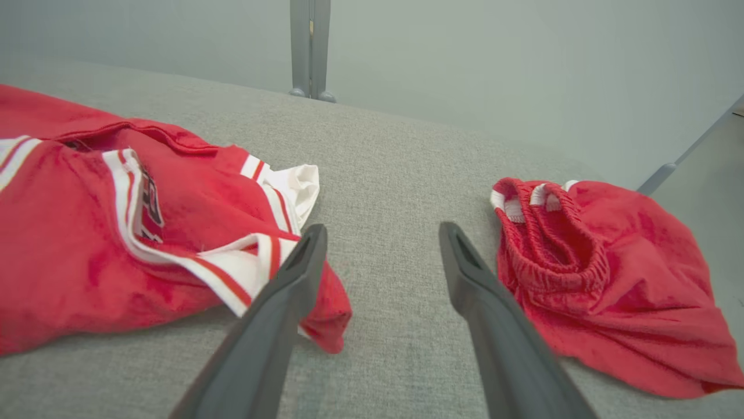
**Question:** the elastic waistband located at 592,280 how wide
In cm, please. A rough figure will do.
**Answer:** My estimate is 5 cm.

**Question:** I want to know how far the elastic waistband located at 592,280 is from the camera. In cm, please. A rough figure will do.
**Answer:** Somewhere near 15 cm.

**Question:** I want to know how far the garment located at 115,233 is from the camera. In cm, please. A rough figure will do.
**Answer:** It's roughly 14 cm from the lens.

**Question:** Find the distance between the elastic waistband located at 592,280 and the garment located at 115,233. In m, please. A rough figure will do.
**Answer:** Close to 0.25 m.

